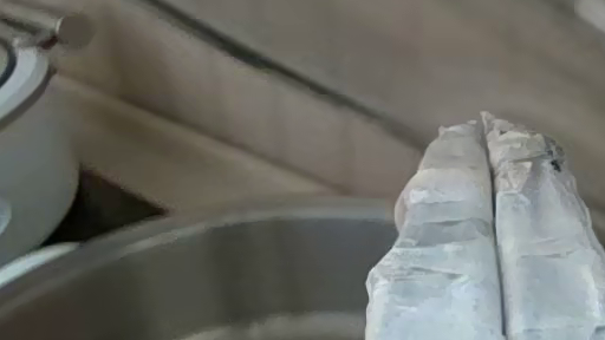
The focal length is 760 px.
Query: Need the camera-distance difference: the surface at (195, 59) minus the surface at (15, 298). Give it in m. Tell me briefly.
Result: About 0.29 m further away.
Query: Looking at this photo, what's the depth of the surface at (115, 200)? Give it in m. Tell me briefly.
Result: Approximately 0.62 m.
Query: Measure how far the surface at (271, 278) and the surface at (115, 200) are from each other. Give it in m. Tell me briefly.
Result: approx 0.26 m
